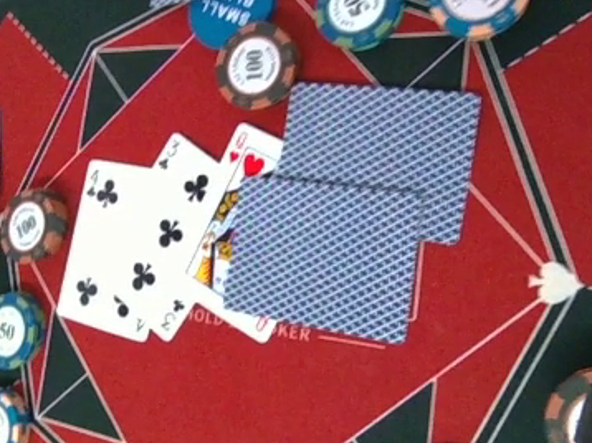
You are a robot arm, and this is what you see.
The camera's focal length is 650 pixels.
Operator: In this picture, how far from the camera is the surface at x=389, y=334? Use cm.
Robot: around 26.9 centimeters
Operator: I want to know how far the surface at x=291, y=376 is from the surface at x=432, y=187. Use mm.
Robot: around 101 millimeters
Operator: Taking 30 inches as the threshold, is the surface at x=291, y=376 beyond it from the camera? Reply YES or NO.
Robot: NO
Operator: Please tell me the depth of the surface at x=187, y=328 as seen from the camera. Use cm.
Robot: around 30.9 centimeters
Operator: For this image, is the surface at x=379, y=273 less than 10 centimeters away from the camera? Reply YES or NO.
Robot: NO
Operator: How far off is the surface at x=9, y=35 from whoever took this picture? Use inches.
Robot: around 15.2 inches
